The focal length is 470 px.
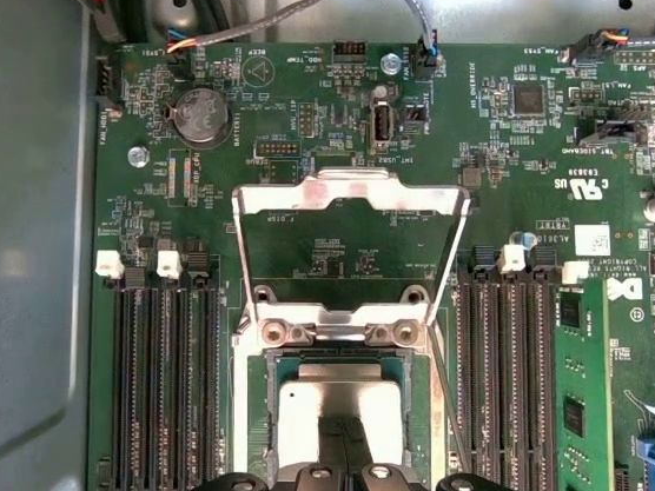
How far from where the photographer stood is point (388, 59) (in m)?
0.174

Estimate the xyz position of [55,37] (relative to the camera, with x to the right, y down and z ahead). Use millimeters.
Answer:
(-89, -69, 149)

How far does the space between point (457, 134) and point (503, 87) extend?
0.084 ft

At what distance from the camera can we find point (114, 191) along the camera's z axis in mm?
171

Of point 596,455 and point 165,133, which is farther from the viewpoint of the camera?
point 165,133

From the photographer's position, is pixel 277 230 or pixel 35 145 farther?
pixel 277 230

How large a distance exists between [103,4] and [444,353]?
0.171 metres

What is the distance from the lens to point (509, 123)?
17.6cm

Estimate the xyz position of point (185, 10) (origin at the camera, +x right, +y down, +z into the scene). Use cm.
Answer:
(-5.9, -9.7, 18.9)

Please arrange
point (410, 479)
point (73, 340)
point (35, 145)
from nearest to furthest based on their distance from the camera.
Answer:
point (410, 479)
point (35, 145)
point (73, 340)

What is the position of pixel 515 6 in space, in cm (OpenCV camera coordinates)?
(7.8, -10.0, 19.3)

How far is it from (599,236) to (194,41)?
0.528 feet

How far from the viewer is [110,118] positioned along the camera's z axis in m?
0.172

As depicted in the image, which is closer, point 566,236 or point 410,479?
point 410,479

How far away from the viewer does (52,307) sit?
148 millimetres

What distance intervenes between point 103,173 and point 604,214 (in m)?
0.188

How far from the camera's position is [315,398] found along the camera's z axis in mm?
160

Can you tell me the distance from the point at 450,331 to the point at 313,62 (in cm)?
11.2

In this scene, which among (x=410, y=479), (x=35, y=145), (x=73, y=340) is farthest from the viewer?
(x=73, y=340)

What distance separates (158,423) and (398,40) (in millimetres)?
176

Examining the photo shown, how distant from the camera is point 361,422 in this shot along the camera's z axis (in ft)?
0.523

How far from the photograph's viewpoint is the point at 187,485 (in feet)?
0.536

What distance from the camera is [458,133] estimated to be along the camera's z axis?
175mm
